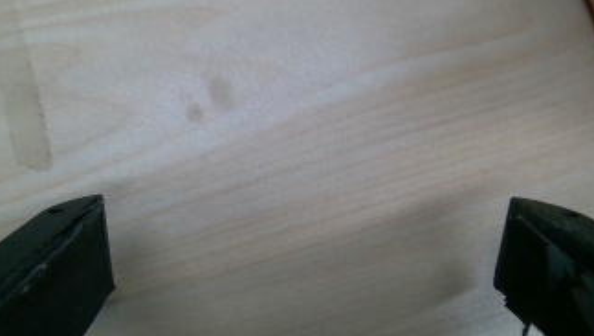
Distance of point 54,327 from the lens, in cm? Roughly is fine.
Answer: Around 6 cm.
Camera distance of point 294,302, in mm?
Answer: Somewhere near 101 mm.
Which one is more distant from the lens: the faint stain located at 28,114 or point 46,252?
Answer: My answer is the faint stain located at 28,114.
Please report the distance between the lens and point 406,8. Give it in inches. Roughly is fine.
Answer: It's 5 in away.
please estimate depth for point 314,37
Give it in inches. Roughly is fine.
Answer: Point 314,37 sits about 5 in away.
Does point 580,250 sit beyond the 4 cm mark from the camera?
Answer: yes
